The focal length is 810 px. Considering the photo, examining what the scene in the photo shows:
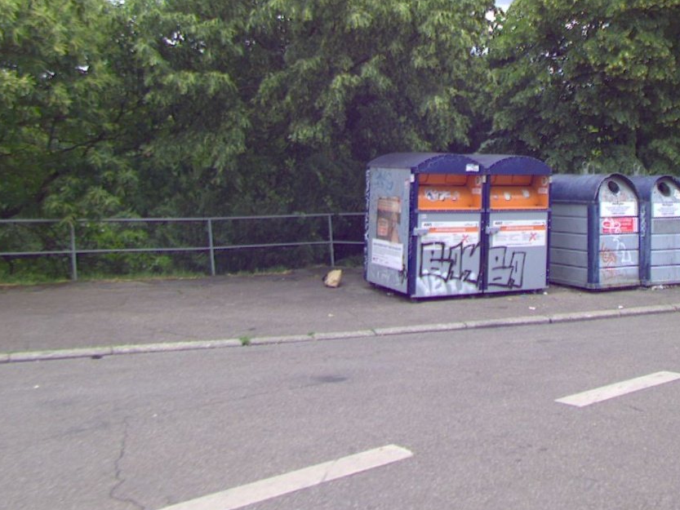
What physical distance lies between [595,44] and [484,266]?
6515 millimetres

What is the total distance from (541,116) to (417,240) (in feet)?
25.4

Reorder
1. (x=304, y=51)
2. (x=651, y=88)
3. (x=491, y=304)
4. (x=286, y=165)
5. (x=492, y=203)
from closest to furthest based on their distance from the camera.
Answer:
(x=491, y=304), (x=492, y=203), (x=304, y=51), (x=286, y=165), (x=651, y=88)

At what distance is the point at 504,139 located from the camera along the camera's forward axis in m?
18.1

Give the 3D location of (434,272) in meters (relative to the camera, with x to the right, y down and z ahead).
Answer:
(1.27, 0.22, 10.77)

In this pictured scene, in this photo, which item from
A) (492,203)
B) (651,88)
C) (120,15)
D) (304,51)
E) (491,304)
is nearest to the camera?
(491,304)

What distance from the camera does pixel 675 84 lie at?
16288mm

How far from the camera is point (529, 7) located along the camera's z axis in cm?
1604

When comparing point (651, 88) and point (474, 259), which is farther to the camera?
point (651, 88)

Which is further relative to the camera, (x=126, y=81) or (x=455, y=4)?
(x=126, y=81)

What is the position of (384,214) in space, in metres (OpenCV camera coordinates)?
(0.64, -0.55, 11.30)

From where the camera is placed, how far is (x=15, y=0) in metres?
10.4

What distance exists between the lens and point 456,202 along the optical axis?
36.4ft

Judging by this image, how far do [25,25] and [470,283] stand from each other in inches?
258

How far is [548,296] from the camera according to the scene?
446 inches

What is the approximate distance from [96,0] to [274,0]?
10.8 ft

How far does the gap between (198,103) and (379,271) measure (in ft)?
12.3

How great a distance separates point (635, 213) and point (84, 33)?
877 centimetres

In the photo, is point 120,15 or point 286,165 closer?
point 120,15

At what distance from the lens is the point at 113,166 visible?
12.3 meters

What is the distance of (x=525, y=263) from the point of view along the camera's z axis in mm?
11395

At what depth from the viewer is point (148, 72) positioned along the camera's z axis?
12.1m

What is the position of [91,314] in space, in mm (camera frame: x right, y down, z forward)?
(-2920, 662, 9908)
